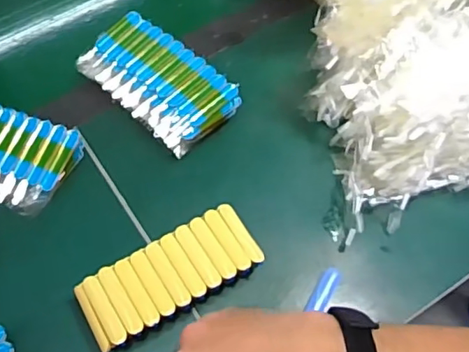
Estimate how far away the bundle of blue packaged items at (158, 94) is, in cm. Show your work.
Endpoints: (103, 32), (215, 130)
Physical span ≈ 15.9 cm
Apparent span = √((215 − 103)² + (130 − 32)²) = 149 px
Focal length ≈ 550 px
Distance = focal length × physical span ÷ apparent span = 550 × 15.9 ÷ 149 = 58.7 cm
